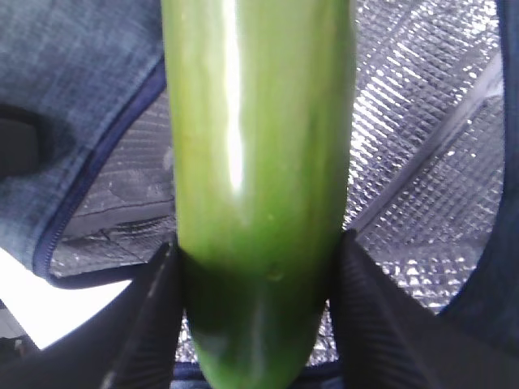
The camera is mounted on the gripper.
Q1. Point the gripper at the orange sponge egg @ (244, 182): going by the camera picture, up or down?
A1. not in frame

Q2. sideways + vertical offset from gripper axis to the cucumber @ (252, 121)
Answer in cm. A rough figure will do.
A2. 0 centimeters to the left / 5 centimeters up

